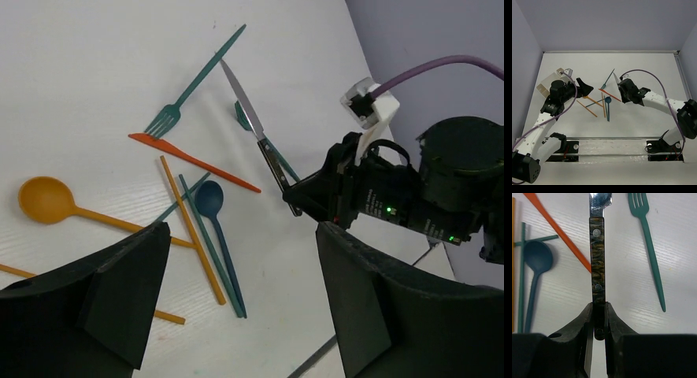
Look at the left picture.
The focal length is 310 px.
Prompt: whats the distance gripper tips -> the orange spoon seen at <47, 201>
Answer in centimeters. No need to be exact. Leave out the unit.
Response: 21

